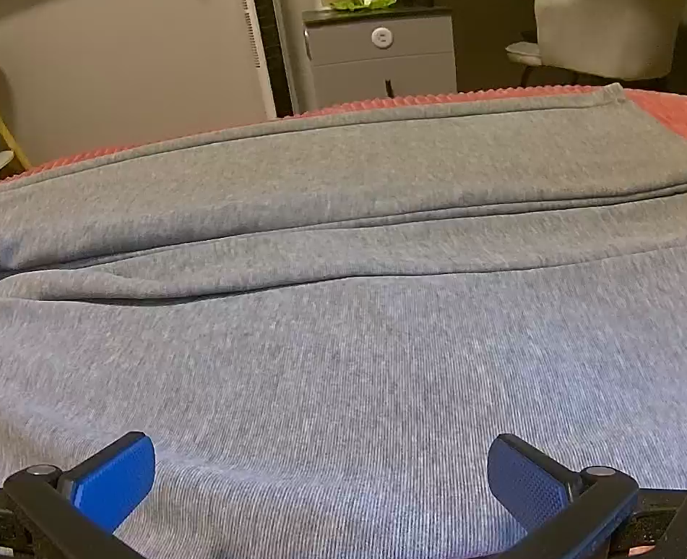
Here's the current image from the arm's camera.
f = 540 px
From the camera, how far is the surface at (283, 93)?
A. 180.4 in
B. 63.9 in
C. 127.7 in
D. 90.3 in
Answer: B
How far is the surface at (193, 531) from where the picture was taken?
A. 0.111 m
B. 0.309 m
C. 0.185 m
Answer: C
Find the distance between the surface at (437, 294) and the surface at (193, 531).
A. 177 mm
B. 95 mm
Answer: A
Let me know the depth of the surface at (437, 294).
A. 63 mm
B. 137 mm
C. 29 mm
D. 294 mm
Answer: D
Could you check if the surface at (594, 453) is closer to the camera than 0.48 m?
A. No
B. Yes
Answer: B
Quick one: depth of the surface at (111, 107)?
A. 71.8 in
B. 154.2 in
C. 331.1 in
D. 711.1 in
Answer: A
